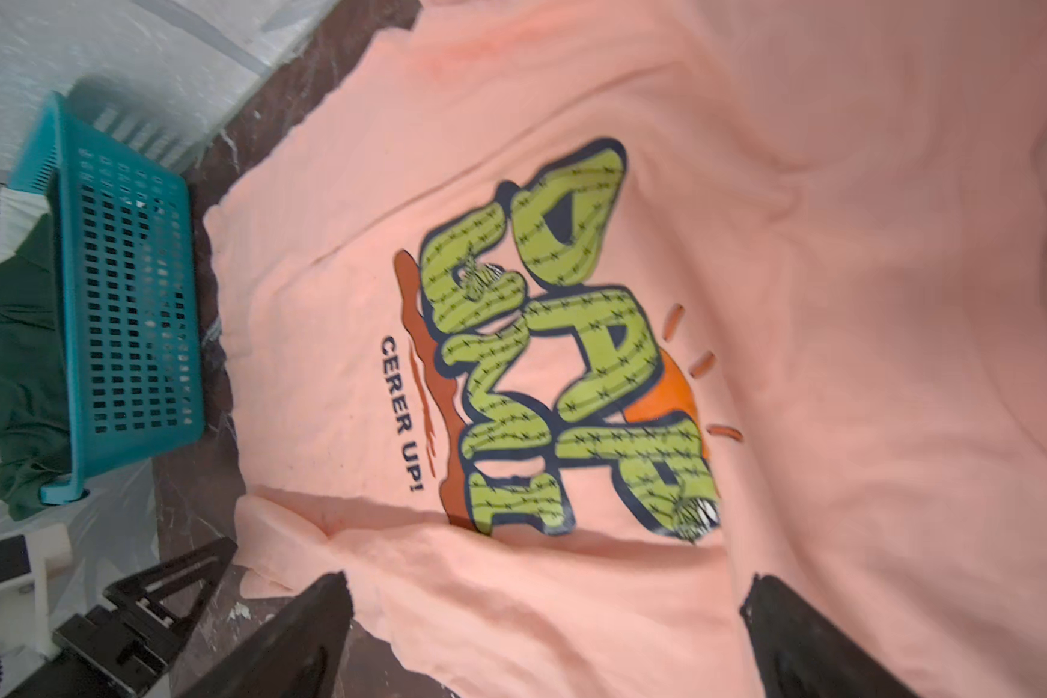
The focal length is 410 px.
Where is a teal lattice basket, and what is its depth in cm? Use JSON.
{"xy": [127, 236], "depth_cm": 40.4}
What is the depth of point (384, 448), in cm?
29.8
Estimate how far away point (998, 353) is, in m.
0.14
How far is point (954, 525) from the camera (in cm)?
14.3
